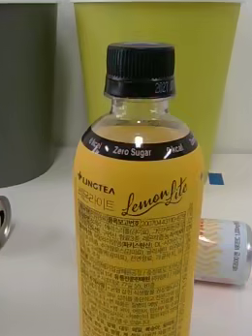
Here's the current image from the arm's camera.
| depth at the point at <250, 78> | 56.6cm |
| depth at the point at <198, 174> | 17.0cm |
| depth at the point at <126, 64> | 15.5cm |
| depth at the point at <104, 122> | 17.0cm |
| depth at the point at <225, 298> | 31.9cm |
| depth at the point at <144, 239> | 16.6cm |
